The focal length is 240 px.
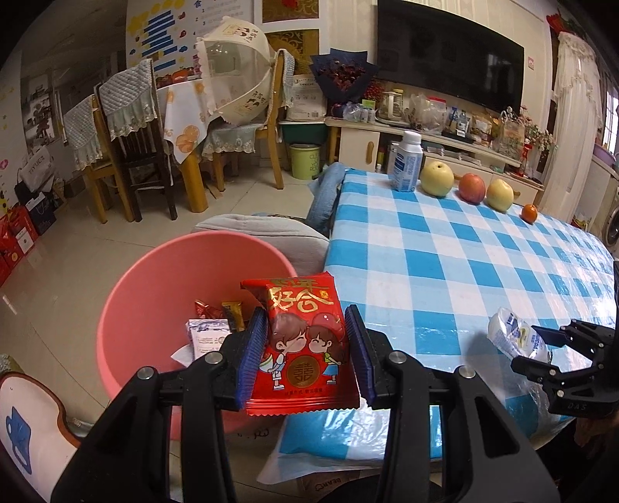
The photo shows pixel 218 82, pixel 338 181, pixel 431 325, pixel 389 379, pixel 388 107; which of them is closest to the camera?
pixel 389 379

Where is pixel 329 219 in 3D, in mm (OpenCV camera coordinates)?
(45, -63, 449)

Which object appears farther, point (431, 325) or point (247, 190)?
point (247, 190)

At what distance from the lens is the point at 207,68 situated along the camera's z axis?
2.635 feet

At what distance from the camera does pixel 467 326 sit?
220 mm

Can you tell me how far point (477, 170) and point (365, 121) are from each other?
84.0 centimetres

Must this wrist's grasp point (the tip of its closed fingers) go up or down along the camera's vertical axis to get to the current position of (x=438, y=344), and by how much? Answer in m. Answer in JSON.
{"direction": "down", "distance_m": 0.062}

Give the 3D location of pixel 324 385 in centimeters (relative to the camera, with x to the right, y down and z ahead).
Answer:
(0.8, 6.1, 9.6)

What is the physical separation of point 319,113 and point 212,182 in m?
0.897

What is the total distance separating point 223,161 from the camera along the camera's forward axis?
164.2cm

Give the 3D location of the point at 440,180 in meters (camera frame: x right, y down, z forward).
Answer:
(0.300, -0.159, 0.449)

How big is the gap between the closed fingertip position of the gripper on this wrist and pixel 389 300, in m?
0.161

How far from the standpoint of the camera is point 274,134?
129.4 cm

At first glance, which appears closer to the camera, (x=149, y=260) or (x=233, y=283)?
(x=149, y=260)

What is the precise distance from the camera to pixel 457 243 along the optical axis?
13.54 inches

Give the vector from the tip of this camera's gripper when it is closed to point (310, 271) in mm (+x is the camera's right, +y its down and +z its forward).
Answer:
(8, -6, 232)

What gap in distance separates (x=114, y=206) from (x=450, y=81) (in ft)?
9.098

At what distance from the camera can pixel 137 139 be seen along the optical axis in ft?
3.115

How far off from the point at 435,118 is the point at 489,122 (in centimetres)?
56.1

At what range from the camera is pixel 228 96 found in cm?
107.5

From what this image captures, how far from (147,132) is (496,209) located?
4.885ft

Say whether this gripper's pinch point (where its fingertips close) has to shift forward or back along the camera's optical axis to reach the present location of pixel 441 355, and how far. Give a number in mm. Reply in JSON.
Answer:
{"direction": "forward", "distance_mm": 67}

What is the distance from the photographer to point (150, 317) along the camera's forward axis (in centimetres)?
24.1

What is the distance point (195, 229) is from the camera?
375mm

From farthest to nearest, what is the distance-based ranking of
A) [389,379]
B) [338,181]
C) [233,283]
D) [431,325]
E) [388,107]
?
[388,107] → [338,181] → [233,283] → [431,325] → [389,379]

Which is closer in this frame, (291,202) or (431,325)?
(431,325)

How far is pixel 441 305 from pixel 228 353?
0.838ft
